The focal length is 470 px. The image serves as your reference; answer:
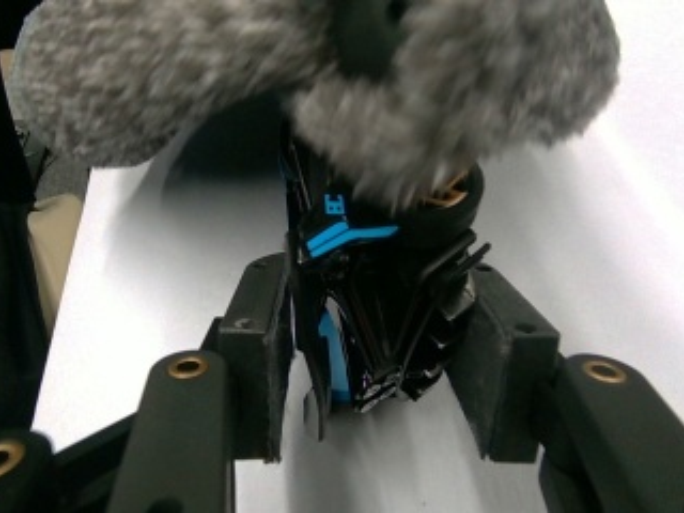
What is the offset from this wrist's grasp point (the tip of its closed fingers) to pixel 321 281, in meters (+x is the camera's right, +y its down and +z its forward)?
(-0.007, -0.003, -0.039)

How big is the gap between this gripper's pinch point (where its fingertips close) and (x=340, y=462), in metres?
0.04

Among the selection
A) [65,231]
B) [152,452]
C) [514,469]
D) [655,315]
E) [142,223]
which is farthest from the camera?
[65,231]

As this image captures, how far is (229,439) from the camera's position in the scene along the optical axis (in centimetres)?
5.3

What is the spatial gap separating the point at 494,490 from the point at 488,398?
0.164 feet

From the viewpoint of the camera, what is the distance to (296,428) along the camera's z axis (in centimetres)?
11.6

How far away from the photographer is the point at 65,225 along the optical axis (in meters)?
0.27

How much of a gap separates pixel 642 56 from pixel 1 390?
32.5cm

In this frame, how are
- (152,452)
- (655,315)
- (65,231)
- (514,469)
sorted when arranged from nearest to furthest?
1. (152,452)
2. (514,469)
3. (655,315)
4. (65,231)

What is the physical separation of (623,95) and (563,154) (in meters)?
0.05

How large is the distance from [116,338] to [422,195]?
10.8 cm

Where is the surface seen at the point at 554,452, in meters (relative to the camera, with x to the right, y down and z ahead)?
(0.029, 0.027, 0.065)

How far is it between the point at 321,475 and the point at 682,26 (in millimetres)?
280

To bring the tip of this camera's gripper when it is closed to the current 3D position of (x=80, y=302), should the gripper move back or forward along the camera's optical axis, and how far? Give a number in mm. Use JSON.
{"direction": "forward", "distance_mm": 27}

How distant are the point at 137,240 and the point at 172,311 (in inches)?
1.30

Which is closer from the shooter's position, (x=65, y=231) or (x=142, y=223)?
(x=142, y=223)

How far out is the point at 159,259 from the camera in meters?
0.15

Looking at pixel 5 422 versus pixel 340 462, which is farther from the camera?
pixel 5 422

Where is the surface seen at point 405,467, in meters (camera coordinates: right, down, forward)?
(0.015, 0.050, 0.112)

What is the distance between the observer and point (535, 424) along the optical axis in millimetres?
69

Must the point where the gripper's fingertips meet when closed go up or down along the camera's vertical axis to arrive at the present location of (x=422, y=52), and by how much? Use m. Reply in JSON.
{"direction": "up", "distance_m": 0.030}

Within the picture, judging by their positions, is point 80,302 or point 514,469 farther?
point 80,302

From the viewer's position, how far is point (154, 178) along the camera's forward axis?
0.17m

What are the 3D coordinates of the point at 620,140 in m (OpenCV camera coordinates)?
(0.110, -0.046, 0.188)

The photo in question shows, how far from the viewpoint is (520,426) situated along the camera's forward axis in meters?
0.07

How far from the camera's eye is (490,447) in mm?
73

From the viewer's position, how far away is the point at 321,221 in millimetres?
68
